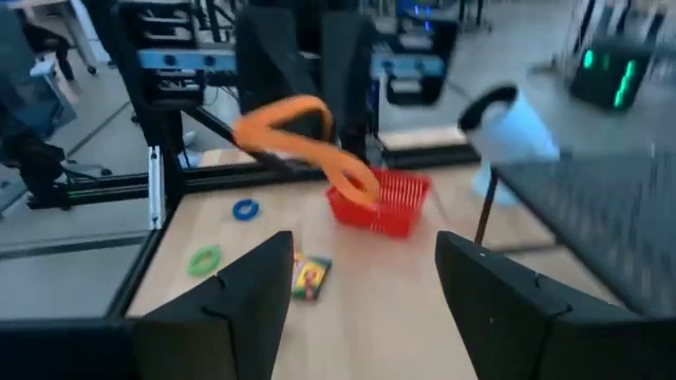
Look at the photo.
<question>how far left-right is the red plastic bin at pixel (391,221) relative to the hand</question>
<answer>7 centimeters to the right</answer>
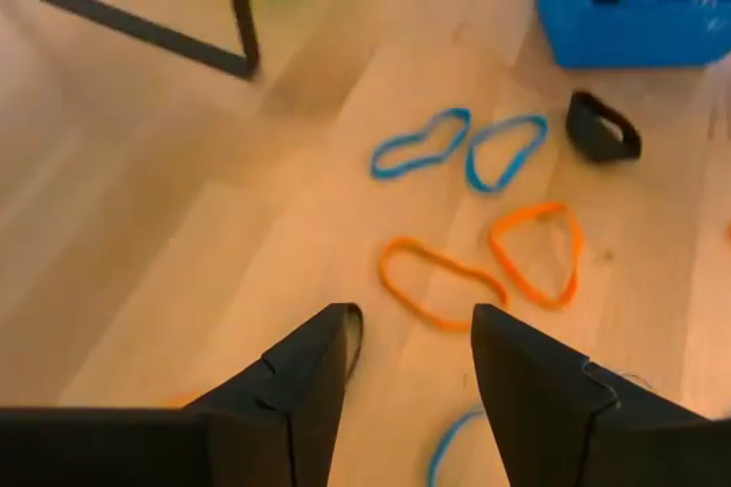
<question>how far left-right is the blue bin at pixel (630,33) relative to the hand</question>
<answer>16 centimeters to the right</answer>
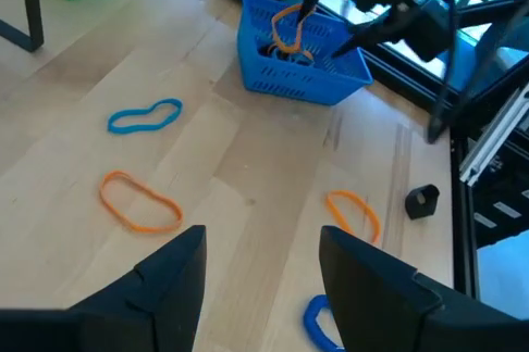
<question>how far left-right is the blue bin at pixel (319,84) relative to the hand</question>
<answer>9 centimeters to the right</answer>
